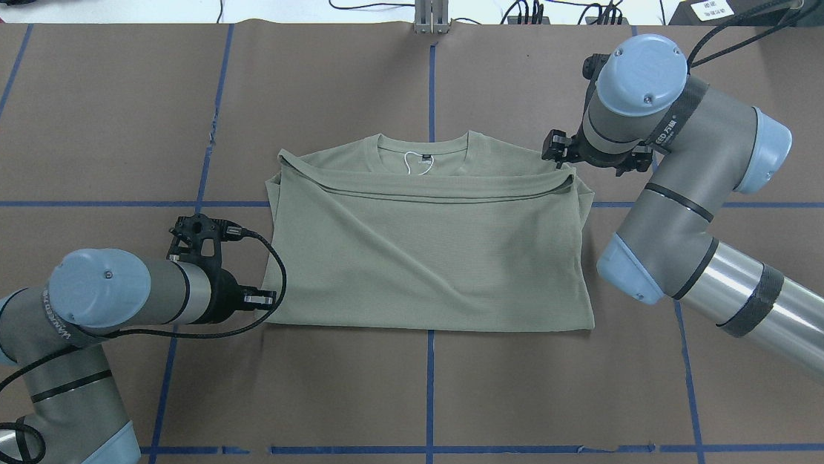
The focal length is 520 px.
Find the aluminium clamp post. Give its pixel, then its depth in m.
(431, 15), 0.990 m
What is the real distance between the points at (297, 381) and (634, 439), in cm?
51.1
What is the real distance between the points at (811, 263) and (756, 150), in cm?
49.7
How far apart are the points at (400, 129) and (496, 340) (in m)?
0.423
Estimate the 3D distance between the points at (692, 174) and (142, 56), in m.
1.027
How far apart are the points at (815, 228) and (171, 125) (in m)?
1.152
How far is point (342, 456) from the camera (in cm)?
75.6
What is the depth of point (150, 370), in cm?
79.4
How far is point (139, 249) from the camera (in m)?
0.862
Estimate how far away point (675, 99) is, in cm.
50.4
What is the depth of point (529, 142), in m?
0.943
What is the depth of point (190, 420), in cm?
76.6
